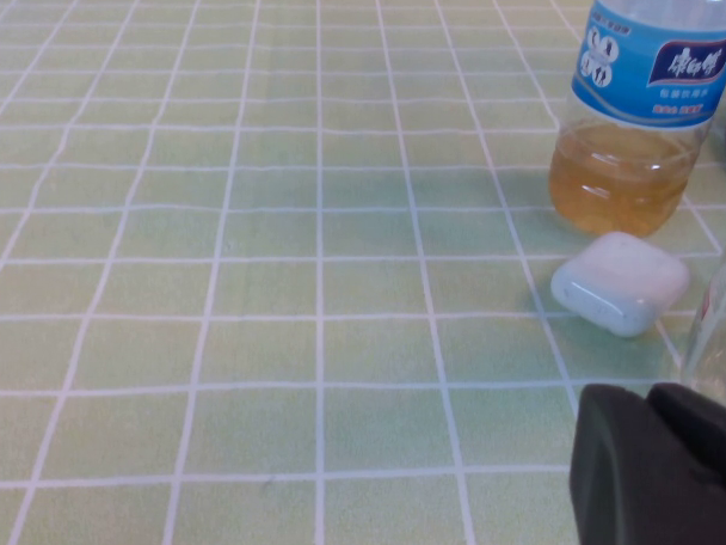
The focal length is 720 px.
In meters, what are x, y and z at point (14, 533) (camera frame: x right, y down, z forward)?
(-0.111, 0.083, 0.229)

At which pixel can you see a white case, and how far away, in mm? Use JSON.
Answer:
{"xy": [620, 282], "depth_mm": 301}

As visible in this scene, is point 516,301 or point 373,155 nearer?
point 516,301

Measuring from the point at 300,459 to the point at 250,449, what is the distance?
0.061 feet

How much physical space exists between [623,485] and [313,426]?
0.193 m

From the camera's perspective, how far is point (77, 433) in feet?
0.851

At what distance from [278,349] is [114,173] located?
0.522ft

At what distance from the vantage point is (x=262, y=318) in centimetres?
30.7

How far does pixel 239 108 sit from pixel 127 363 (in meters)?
0.212

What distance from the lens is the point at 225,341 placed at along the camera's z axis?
0.296 metres

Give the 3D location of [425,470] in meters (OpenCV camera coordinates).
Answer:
(0.022, 0.069, 0.250)

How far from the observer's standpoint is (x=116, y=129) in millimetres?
421

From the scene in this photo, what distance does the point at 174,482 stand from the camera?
245 mm

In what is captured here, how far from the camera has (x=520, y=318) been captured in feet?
1.020

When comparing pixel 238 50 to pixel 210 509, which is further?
pixel 238 50

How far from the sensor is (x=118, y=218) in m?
0.357

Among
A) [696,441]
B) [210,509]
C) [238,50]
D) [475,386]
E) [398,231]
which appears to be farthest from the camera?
[238,50]

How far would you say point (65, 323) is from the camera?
0.989 ft
